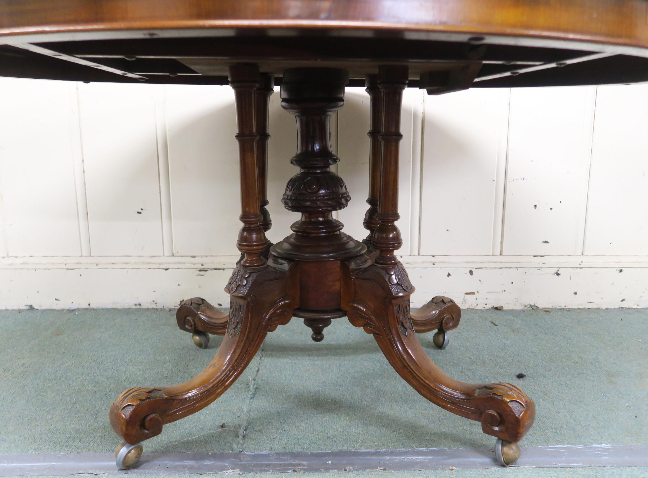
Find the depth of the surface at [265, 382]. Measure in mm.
It's roughly 1377 mm from the lens.
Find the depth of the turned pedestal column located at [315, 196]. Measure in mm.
It's roughly 1269 mm from the lens.
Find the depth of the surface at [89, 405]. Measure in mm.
It's roughly 1278 mm from the lens.
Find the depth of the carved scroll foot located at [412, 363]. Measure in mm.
It's roughly 1175 mm from the lens.
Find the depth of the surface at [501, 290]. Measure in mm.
It's roughly 1860 mm from the lens.
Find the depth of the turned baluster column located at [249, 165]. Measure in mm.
It's roughly 1131 mm from the lens.
